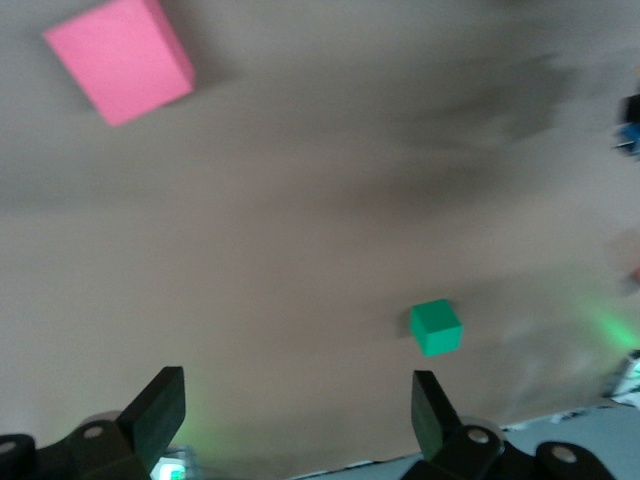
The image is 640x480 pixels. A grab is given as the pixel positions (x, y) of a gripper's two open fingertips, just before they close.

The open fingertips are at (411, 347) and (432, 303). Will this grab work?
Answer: Yes

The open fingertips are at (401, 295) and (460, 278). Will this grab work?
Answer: No

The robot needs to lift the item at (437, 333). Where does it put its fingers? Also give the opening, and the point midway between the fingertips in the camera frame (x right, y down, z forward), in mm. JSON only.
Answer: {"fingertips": [[410, 342], [458, 311]], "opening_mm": 79, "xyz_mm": [154, 114, 535]}

